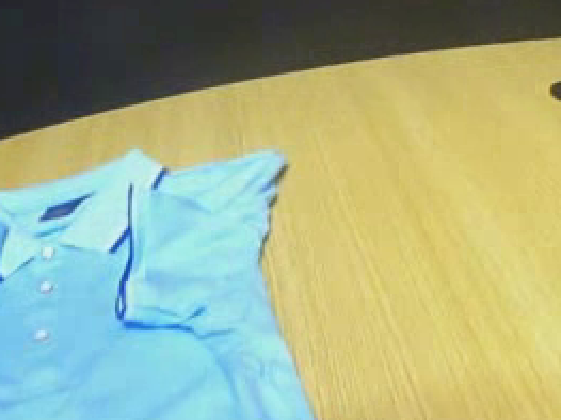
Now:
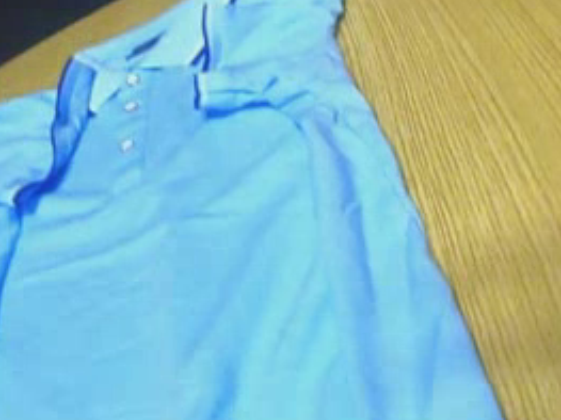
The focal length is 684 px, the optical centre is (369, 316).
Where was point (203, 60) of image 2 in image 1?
[124, 253]
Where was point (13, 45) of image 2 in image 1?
out of view
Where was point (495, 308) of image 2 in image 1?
out of view
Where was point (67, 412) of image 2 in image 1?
out of view
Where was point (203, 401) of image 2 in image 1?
out of view
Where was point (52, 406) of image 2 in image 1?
out of view
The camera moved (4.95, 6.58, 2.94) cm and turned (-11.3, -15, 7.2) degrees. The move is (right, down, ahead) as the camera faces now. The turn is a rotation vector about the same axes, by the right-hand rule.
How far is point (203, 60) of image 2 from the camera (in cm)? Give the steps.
In image 1: (124, 253)
Lens distortion: too large to triangulate
Depth by eye ~ 40.2 cm
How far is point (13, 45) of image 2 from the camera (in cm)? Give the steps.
In image 1: out of view, so can't triangulate
Depth by eye ~ 60.2 cm
